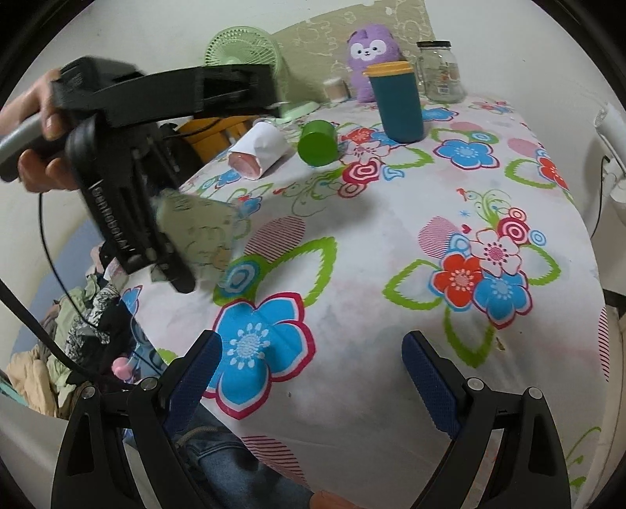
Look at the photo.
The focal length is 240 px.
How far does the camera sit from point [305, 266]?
About 0.180 meters from the camera.
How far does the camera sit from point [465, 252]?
About 0.136 meters from the camera.
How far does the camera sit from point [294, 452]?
About 0.096 meters from the camera.
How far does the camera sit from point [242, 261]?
About 0.210 meters from the camera.
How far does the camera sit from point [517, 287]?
About 0.106 meters from the camera.
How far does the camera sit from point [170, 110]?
About 0.075 meters from the camera.
